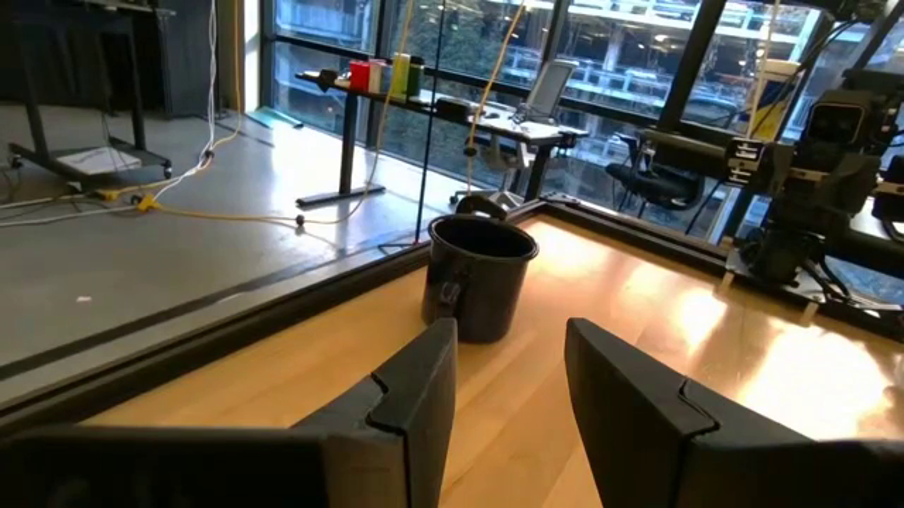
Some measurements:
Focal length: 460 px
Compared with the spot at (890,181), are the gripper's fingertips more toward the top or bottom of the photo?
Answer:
Bottom.
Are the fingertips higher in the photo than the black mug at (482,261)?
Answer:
Nope.
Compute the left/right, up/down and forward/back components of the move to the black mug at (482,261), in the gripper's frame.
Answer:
Right by 10 mm / down by 76 mm / forward by 256 mm.
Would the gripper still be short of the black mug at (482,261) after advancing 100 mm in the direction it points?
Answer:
Yep.
